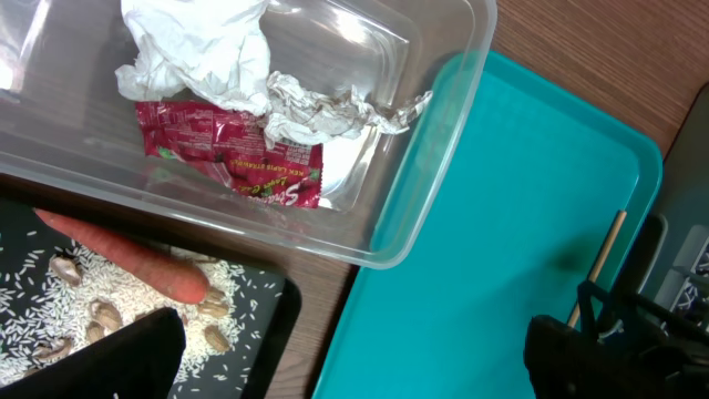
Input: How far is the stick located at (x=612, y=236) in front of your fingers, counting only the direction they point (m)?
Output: 0.279
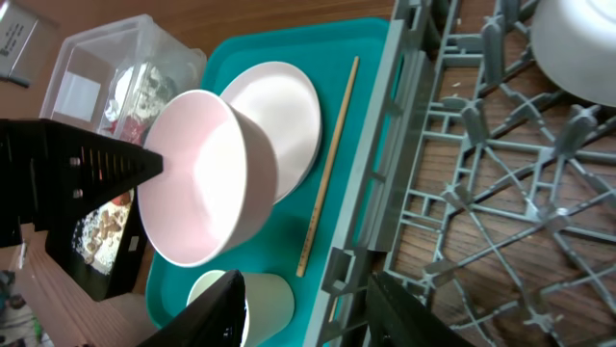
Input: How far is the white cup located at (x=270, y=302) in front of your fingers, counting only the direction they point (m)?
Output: 0.137
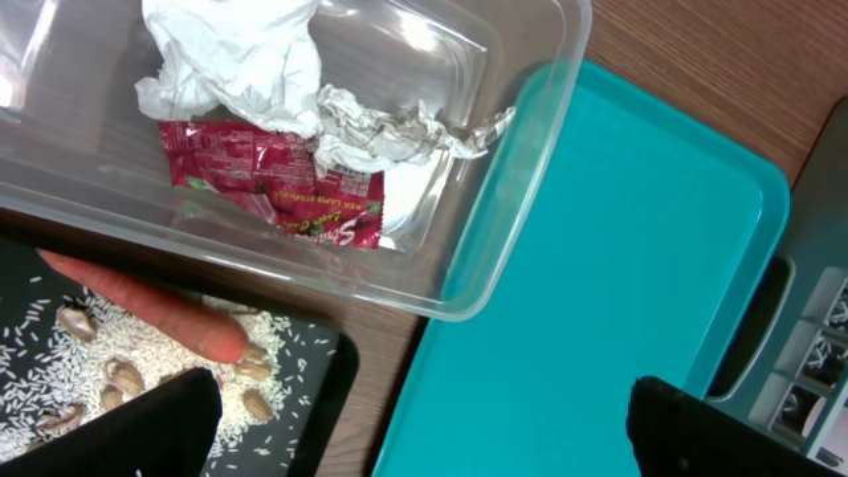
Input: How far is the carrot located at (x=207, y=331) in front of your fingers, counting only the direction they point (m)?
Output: 0.144
